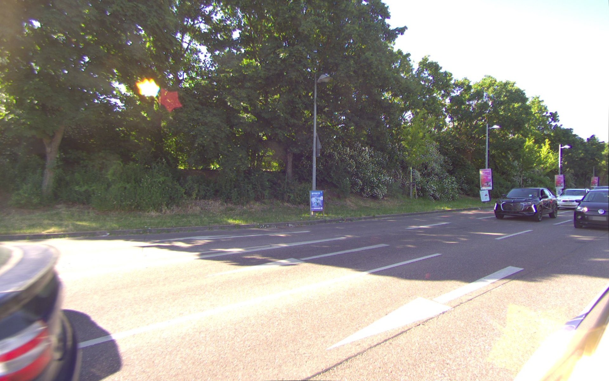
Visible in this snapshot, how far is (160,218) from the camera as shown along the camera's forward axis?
38.9 feet

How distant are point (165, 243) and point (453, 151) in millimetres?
28439

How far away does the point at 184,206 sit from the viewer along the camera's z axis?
1345 cm

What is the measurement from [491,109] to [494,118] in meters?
1.41

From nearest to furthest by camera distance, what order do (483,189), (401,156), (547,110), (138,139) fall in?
(138,139) < (401,156) < (483,189) < (547,110)

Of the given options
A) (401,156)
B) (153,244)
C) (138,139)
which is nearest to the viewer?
(153,244)

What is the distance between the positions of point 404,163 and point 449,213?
888 centimetres

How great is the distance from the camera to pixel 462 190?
29.5 metres

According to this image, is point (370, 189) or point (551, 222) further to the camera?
point (370, 189)

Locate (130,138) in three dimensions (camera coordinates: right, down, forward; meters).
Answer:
(-9.16, -2.52, 16.96)

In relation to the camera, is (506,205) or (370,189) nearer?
(506,205)

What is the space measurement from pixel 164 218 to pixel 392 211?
1090 cm

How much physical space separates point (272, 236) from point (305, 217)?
424 centimetres

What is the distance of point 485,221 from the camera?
13296 mm

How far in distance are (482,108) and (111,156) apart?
2851 centimetres

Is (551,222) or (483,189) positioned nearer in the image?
(551,222)

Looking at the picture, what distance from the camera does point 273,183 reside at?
18.0m

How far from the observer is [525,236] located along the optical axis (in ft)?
30.6

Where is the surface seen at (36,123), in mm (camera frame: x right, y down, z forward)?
(-8848, -2052, 10542)

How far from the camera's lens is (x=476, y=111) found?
2886 cm

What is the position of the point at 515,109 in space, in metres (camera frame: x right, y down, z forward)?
(19.99, -6.92, 29.29)

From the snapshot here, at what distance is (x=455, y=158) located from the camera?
3007cm

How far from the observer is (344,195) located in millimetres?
19087
